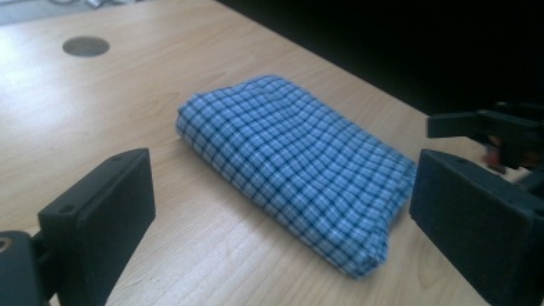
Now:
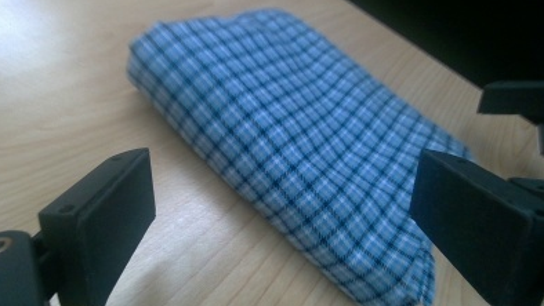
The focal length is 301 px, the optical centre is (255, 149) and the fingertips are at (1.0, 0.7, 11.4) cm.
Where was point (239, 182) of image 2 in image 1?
[254, 192]
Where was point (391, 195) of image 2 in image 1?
[356, 194]
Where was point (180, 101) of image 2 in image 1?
[213, 142]
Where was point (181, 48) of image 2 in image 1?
[211, 109]
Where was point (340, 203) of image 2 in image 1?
[320, 200]
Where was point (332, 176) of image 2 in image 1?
[315, 184]
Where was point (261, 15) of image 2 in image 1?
[261, 81]
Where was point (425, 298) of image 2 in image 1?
[380, 257]
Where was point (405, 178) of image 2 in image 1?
[366, 184]
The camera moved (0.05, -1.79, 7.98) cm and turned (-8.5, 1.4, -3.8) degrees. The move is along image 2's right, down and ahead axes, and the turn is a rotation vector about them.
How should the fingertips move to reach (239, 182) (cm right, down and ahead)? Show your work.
Match in image 1: (254, 192)
Lens distortion: small
Corrected for the turn = (254, 192) rotated by (8.5, -1.4, 3.8) degrees = (245, 147)
Shift in y = 147 - 182 = -35 px
Pixels from centre = 147 - 149 = -2 px
Depth = (focal length * move down - pixels from centre * move ahead) / shift = (301 * (-1.79) - (-2) * 7.98) / (-35) = (-538.79 - (-15.96)) / (-35) = -522.83 / (-35) = 14.9 cm
Right of the camera = (x - centre x) * depth / focal length = (239 - 255) * 14.9 / 301 = -0.8 cm
Down from the camera = (y - centre y) * depth / focal length = (182 - 149) * 14.9 / 301 = 1.6 cm
Offset = (right, down, depth) - fingertips = (-0.8, 1.6, 14.9) - (1.0, 0.7, 11.4) = (-1.8, 0.9, 3.5) cm
Between the fingers? no
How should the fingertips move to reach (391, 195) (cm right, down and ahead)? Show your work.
Match in image 1: (356, 194)
Lens distortion: small
Corrected for the turn = (356, 194) rotated by (8.5, -1.4, 3.8) degrees = (345, 155)
Shift in x = 345 - 391 = -46 px
Pixels from centre = 345 - 255 = 90 px
Depth = (focal length * move right - pixels from centre * move ahead) / shift = (301 * 0.05 - 90 * 7.98) / (-46) = (15.05 - 718.2) / (-46) = -703.15 / (-46) = 15.3 cm
Right of the camera = (x - centre x) * depth / focal length = (391 - 255) * 15.3 / 301 = 6.9 cm
Down from the camera = (y - centre y) * depth / focal length = (195 - 149) * 15.3 / 301 = 2.3 cm
Offset = (right, down, depth) - fingertips = (6.9, 2.3, 15.3) - (1.0, 0.7, 11.4) = (5.9, 1.6, 3.9) cm
Between the fingers? no
